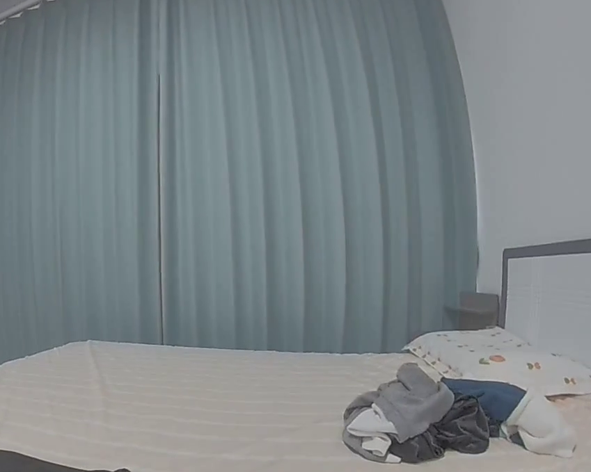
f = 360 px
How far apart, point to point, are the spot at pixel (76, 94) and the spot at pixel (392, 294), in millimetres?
2235 millimetres
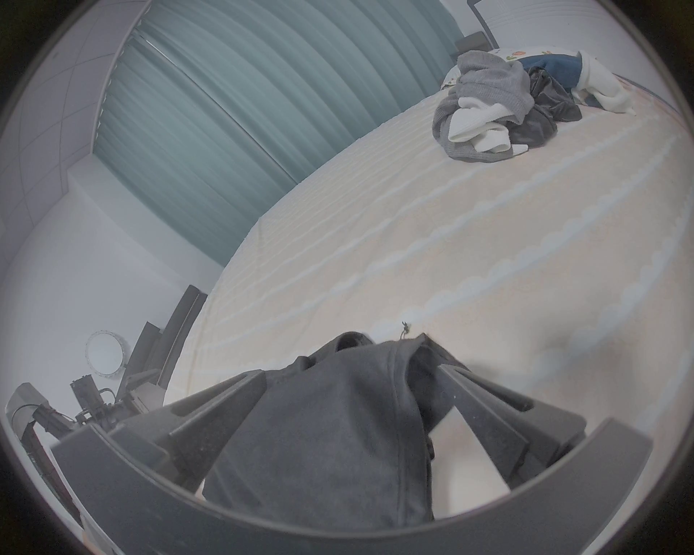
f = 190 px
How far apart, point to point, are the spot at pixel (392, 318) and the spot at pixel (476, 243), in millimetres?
107 millimetres
